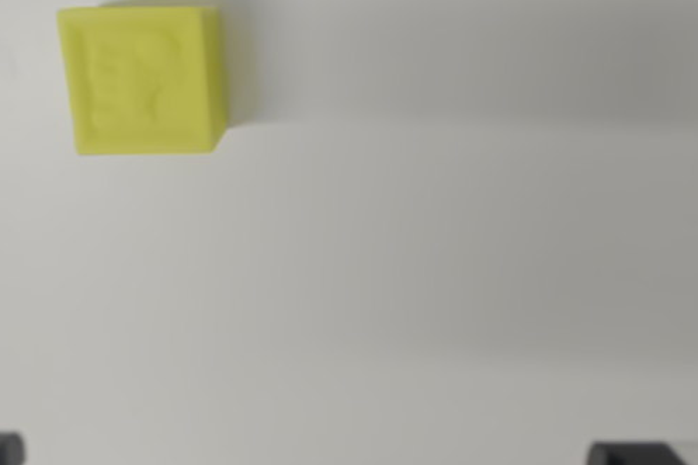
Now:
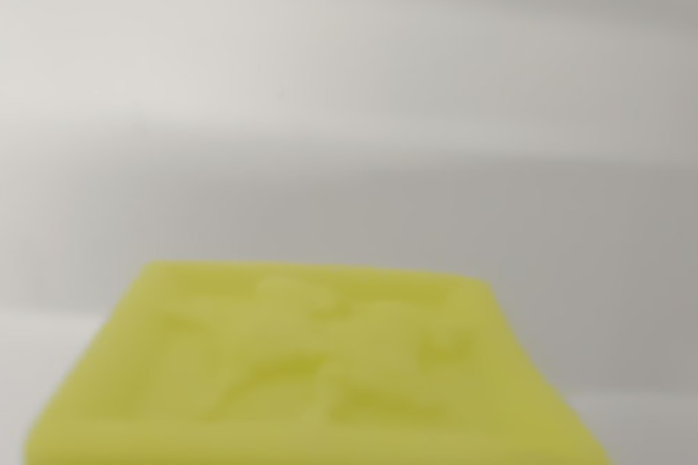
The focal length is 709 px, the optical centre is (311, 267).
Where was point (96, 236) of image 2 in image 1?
[38, 39]
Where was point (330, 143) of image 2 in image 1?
out of view
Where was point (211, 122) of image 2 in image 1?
out of view
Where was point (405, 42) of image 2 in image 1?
out of view
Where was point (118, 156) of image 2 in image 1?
out of view
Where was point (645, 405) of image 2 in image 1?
[344, 116]
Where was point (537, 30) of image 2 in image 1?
out of view
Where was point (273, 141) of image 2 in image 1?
out of view
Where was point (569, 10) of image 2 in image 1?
out of view
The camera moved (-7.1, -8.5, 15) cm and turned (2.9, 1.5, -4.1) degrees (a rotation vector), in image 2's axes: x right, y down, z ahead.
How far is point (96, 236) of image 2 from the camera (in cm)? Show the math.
Match in image 1: (38, 39)
Lens distortion: small
With the camera's turn undone = (38, 39) rotated by (-2.9, -1.5, 4.1) degrees = (37, 57)
Disparity in y = 57 - 236 = -179 px
Pixels from centre = 57 - 267 = -210 px
Depth = (focal length · move down - pixels from centre · move ahead) / disparity = (709 · (-8.5) - (-210) · 15) / (-179) = (-6026.5 - (-3150)) / (-179) = -2876.5 / (-179) = 16.1 cm
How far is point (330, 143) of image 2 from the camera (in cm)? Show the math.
Match in image 1: out of view, so can't triangulate
Depth ≈ 15.8 cm
